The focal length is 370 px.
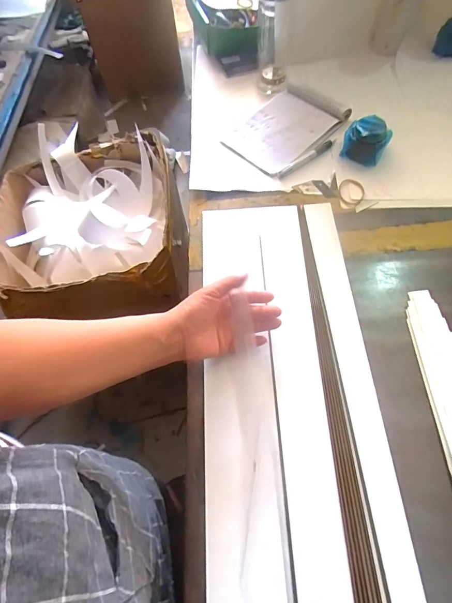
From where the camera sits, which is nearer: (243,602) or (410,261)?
(243,602)

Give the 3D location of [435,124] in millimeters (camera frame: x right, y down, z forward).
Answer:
(380, -320, 670)

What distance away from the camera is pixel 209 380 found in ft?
1.514

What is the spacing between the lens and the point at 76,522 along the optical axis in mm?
201

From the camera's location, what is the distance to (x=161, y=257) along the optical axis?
850mm

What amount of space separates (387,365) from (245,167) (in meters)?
0.403

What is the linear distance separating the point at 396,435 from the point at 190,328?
0.877 feet

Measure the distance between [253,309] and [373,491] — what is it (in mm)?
244

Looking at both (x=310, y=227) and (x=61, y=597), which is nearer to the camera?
(x=61, y=597)

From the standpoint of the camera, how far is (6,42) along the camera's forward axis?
154.5 cm

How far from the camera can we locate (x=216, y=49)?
0.824 metres

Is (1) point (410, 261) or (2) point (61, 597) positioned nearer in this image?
(2) point (61, 597)

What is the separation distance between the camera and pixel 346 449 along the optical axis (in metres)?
0.428

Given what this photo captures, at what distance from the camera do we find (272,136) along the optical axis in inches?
26.80

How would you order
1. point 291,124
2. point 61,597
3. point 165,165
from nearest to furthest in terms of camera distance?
point 61,597, point 291,124, point 165,165

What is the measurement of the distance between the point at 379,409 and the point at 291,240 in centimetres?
27.0

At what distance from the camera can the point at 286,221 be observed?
1.920 feet

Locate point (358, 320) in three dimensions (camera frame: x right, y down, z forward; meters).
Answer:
(0.178, 0.026, 0.498)

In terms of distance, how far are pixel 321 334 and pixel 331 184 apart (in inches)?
10.92

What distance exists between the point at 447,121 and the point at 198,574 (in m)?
0.795

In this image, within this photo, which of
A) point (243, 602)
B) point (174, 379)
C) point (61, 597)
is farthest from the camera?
point (174, 379)

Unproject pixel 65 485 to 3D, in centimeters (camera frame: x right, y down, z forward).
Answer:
(-9.0, 10.3, 20.6)

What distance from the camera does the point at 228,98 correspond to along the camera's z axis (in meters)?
0.746
